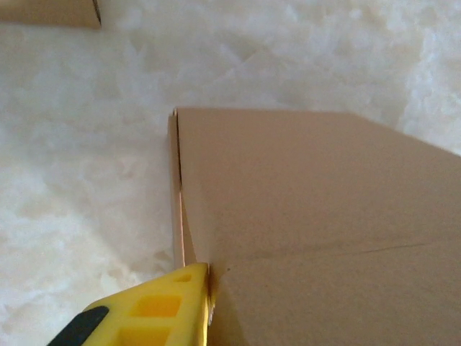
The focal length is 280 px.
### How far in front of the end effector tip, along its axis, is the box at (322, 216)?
9 mm

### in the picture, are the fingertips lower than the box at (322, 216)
yes

